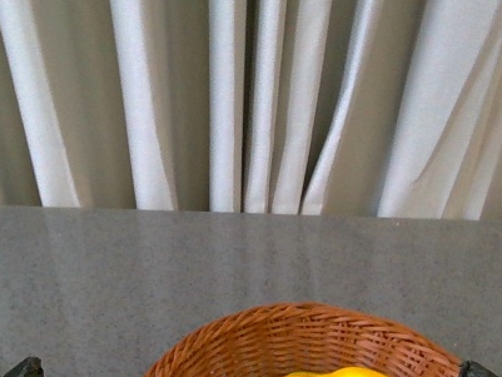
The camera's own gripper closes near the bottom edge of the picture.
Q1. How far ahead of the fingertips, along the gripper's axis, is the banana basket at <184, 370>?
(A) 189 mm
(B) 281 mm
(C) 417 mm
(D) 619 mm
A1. (A)

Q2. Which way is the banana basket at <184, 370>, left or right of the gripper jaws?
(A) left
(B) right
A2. (A)

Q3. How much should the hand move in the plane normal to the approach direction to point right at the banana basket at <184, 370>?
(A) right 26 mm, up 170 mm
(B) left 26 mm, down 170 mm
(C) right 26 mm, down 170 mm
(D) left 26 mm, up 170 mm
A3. (B)

